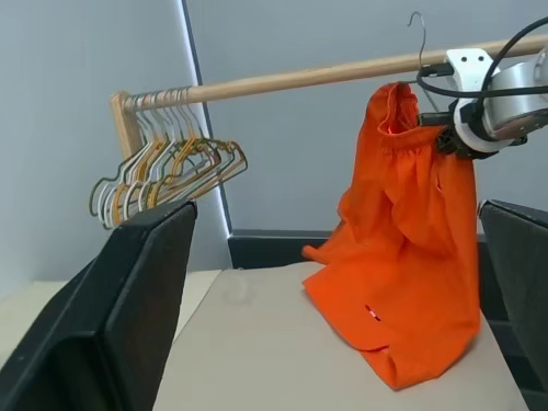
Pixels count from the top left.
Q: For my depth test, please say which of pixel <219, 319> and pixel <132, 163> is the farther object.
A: pixel <132, 163>
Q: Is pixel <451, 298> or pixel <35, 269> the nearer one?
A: pixel <451, 298>
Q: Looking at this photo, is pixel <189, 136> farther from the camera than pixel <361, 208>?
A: yep
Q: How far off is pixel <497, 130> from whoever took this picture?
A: 38.9cm
